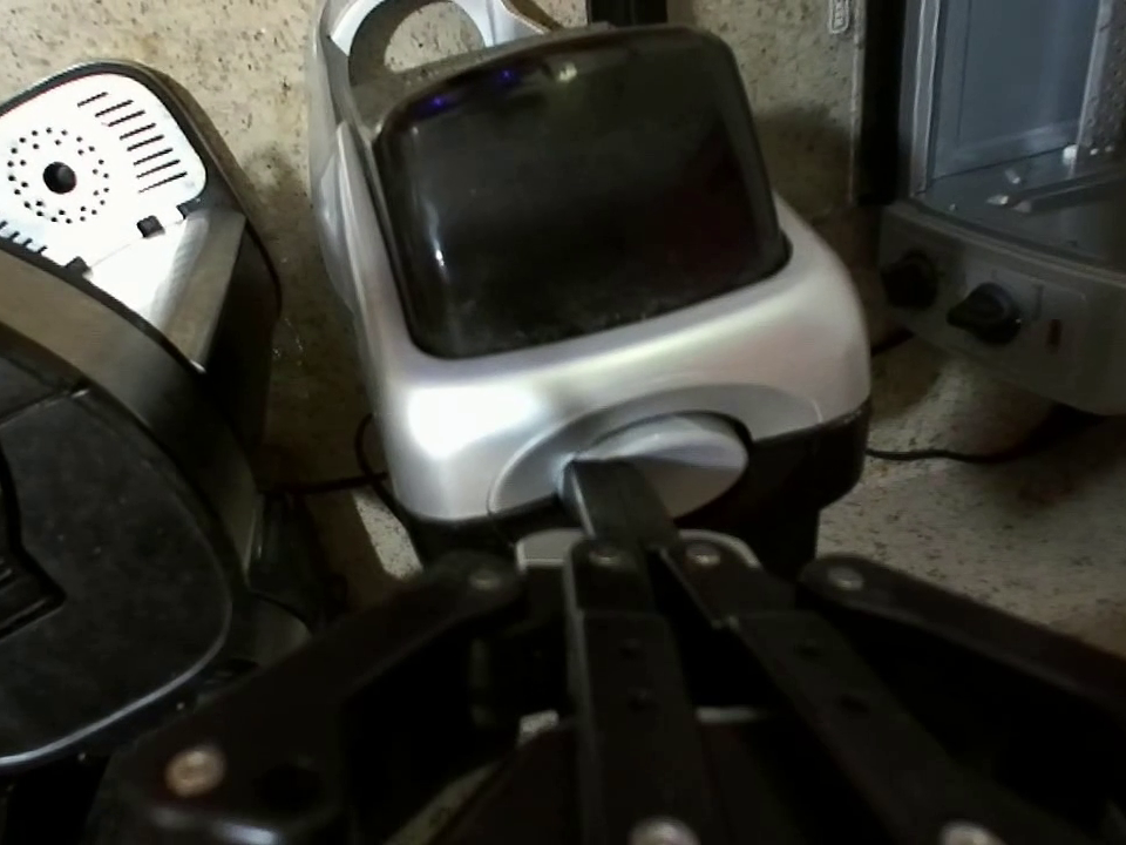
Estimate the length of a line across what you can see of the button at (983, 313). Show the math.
True size ~ 3.5 cm
Opposite edges: (967, 295), (1008, 341)
Size in pixels = sqrt((1008 - 967)**2 + (341 - 295)**2) = 62 px
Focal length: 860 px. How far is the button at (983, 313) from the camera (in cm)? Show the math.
Distance = focal length * true size / size in pixels = 860 * 3.5 / 62 = 48.5 cm
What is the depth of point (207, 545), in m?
0.289
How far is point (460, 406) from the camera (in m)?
0.174
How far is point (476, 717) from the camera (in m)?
0.124
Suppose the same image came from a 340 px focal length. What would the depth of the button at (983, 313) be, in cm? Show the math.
Distance = focal length * true size / size in pixels = 340 * 3.5 / 62 = 19.2 cm
